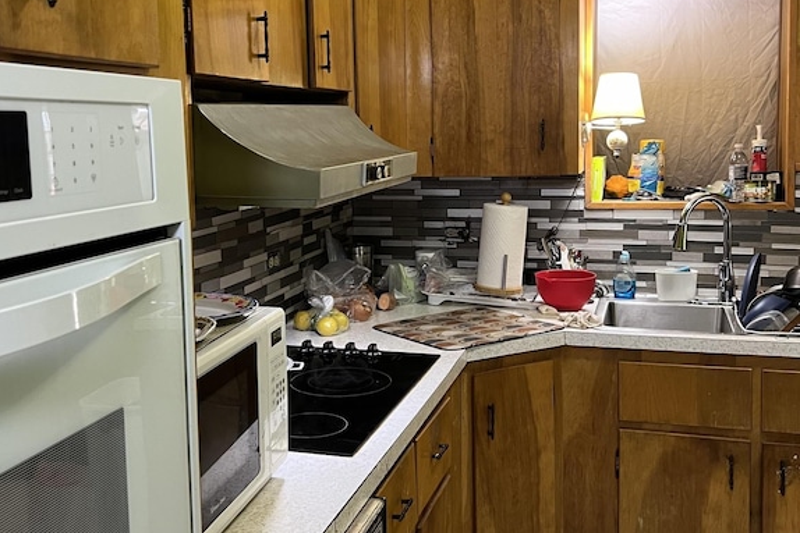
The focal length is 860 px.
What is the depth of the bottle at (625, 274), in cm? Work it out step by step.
Opposite edges: (624, 249), (624, 299)
Actual size ≈ 17.2 cm
Size in the image = 299 - 249 = 50 px
Distance from the camera = focal length × actual size / size in the image = 860 × 17.2 / 50 = 295.8 cm
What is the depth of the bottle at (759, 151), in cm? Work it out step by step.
Opposite edges: (759, 124), (757, 178)
Actual size ≈ 18.7 cm
Size in the image = √((759 - 757)² + (178 - 124)²) = 54 px
Distance from the camera = focal length × actual size / size in the image = 860 × 18.7 / 54 = 297.8 cm
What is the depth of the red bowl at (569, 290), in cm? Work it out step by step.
Opposite edges: (535, 283), (596, 283)
Actual size ≈ 19.5 cm
Size in the image = 596 - 535 = 61 px
Distance from the camera = focal length × actual size / size in the image = 860 × 19.5 / 61 = 274.9 cm
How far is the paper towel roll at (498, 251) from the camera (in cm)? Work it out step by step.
Opposite edges: (506, 195), (498, 296)
Actual size ≈ 34.4 cm
Size in the image = √((506 - 498)² + (296 - 195)²) = 101 px
Distance from the camera = focal length × actual size / size in the image = 860 × 34.4 / 101 = 292.9 cm
